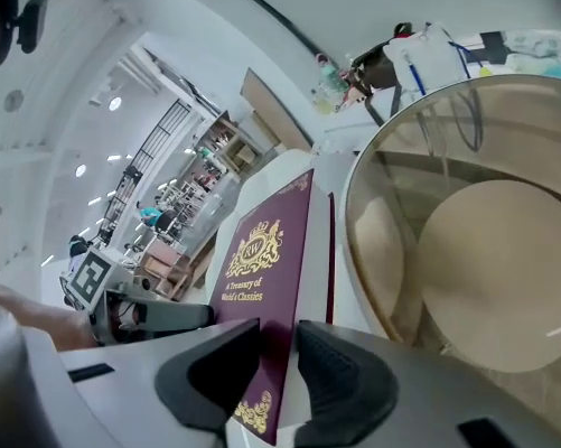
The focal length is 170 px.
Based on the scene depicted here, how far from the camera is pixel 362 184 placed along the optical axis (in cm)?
28.6

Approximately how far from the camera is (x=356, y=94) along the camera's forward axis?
0.691 metres

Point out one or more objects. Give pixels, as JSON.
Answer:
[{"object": "book", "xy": [261, 292]}]

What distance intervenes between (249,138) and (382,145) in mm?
2096

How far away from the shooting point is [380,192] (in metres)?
0.299

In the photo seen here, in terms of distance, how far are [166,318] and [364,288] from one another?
0.217m

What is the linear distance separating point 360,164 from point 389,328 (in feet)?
0.926

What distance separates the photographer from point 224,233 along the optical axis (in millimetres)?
840

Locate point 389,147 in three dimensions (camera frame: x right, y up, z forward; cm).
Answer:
(23.5, 17.1, 31.7)

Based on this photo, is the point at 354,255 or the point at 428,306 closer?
the point at 354,255

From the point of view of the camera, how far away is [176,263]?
201.4 cm

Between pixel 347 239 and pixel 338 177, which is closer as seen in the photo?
pixel 347 239

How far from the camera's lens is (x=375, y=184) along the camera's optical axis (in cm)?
30.0

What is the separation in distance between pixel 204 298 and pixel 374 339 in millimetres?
1783

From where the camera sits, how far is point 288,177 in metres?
0.605

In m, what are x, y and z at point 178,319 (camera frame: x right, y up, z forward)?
(-0.113, -0.104, 0.153)

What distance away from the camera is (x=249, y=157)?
9.296ft
